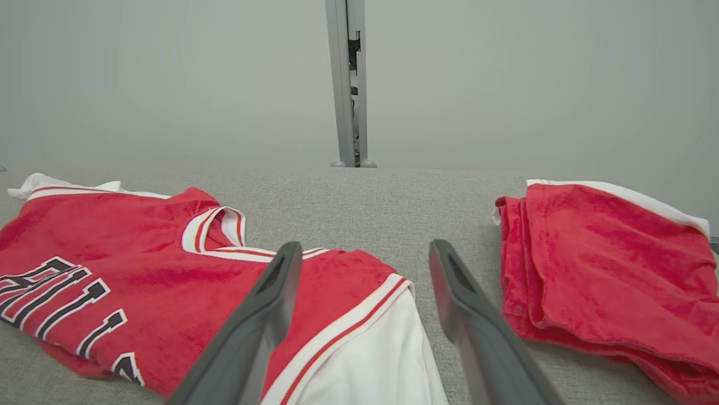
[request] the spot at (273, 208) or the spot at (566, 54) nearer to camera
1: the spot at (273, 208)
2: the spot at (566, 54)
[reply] 1: the spot at (273, 208)
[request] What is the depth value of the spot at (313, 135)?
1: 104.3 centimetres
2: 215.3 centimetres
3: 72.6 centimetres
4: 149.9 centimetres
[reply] 3: 72.6 centimetres
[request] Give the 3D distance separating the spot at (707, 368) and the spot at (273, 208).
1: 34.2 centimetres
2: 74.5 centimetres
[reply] 1: 34.2 centimetres
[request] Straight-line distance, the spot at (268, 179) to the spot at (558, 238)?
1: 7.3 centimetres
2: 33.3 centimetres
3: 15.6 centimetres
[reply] 2: 33.3 centimetres
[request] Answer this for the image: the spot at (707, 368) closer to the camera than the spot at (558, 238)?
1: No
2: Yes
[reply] 2: Yes
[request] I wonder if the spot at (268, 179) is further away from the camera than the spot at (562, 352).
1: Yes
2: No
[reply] 1: Yes
